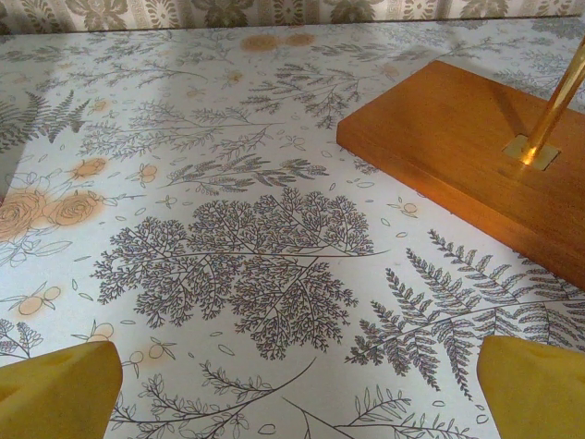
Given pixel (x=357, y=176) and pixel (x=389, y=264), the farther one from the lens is pixel (x=357, y=176).
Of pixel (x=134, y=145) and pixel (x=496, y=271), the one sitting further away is pixel (x=134, y=145).
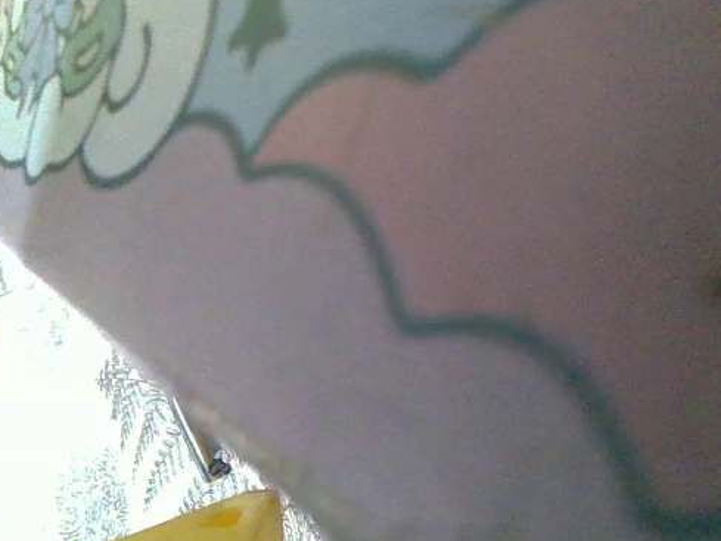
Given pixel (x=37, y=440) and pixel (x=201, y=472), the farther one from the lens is pixel (x=37, y=440).
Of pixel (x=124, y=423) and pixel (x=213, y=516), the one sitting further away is pixel (x=124, y=423).
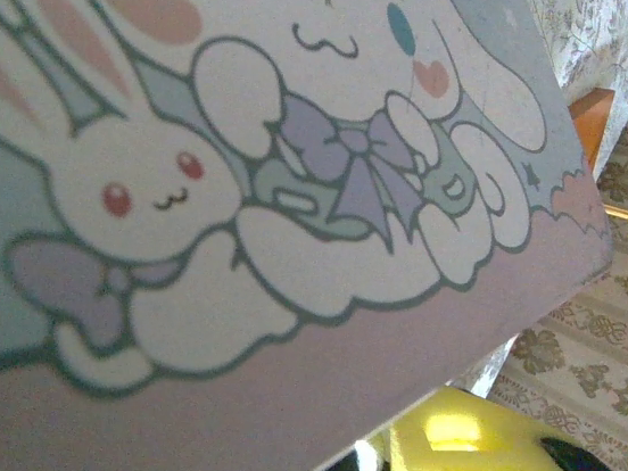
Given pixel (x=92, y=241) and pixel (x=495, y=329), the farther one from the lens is pixel (x=495, y=329).
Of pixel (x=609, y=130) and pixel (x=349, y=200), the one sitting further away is pixel (x=609, y=130).
